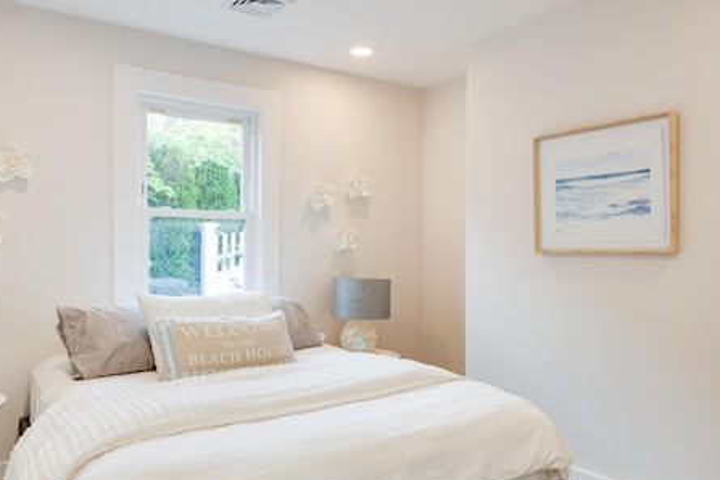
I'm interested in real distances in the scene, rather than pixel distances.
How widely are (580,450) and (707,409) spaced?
27.7 inches

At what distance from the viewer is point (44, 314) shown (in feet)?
9.74

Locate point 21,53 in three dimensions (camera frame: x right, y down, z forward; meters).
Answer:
(-1.77, -0.97, 2.94)

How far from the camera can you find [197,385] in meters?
2.21

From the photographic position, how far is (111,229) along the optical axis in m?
3.18

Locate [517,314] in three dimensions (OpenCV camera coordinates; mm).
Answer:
(902, 430, 3238)

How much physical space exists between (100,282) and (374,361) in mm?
1625

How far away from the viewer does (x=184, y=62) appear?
3.45 m

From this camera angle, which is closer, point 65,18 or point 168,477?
point 168,477

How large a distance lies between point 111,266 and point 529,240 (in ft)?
7.73

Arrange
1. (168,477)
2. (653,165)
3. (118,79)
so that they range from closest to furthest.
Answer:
(168,477), (653,165), (118,79)

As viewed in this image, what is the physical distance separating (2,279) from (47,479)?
173 centimetres

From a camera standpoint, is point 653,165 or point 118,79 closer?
point 653,165

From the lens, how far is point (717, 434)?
2.39 meters

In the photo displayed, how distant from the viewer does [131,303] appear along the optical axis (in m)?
3.21

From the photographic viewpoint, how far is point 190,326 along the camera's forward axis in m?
2.54

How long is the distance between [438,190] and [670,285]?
6.78 feet

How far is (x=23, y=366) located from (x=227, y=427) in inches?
69.0

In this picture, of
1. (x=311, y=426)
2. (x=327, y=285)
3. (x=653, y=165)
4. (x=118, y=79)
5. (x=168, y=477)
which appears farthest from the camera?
(x=327, y=285)

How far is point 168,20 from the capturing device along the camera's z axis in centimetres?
317

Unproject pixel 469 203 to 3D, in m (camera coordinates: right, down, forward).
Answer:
(0.68, -0.22, 3.56)

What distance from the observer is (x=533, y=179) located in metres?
3.15

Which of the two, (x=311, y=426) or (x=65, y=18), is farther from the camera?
(x=65, y=18)
